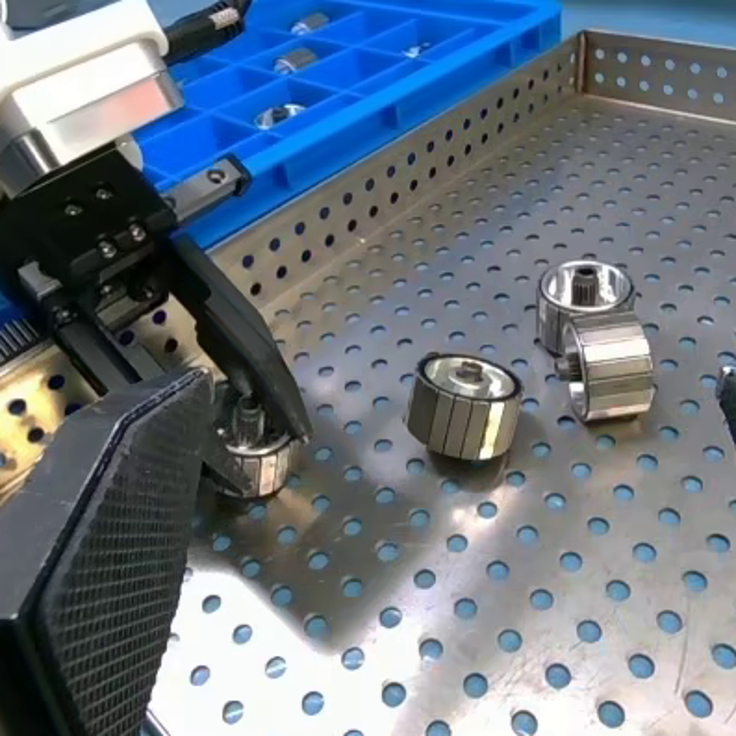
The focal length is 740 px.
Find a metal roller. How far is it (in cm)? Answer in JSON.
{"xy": [462, 406], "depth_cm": 21.8}
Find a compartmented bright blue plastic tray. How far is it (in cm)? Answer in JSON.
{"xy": [384, 28], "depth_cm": 51.2}
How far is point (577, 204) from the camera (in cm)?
35.5
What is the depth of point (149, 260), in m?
0.236
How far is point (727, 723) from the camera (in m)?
0.172
